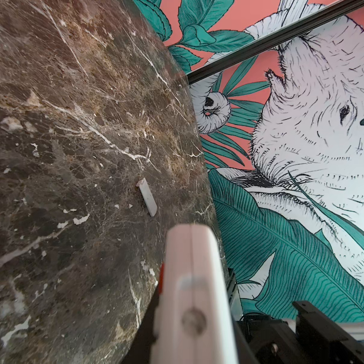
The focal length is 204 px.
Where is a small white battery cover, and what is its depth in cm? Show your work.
Pixel: (148, 197)
Edges: (140, 180), (155, 213)
Size in pixels = √((155 − 140)² + (213 − 180)²) = 36 px
True size ≈ 6.2 cm
Distance = focal length × true size / size in pixels = 204 × 6.2 / 36 = 35.1 cm
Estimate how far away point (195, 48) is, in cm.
72.1
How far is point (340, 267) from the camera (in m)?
0.635
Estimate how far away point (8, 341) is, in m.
0.142
